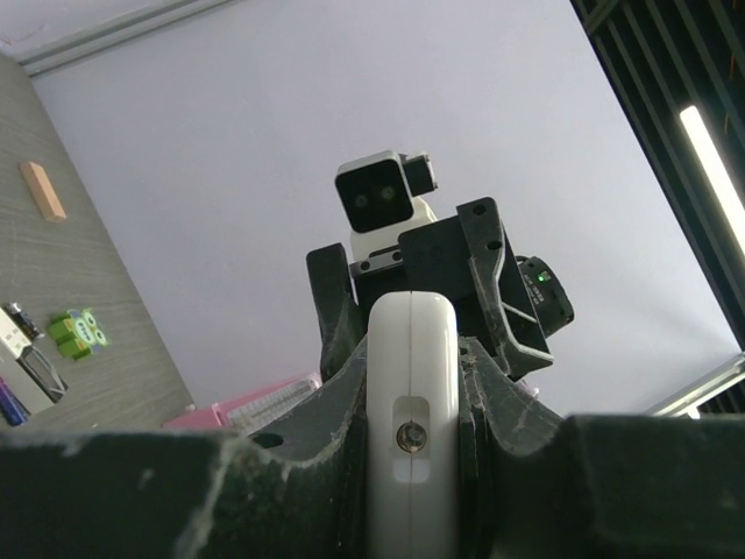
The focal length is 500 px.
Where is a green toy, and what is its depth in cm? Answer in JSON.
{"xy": [75, 331], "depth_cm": 53.1}
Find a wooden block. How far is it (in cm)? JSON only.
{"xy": [33, 174], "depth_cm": 62.3}
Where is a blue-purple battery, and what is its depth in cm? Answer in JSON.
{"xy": [13, 410], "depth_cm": 41.5}
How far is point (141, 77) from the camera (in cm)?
83.9
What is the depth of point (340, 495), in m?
0.072
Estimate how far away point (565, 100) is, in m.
0.952
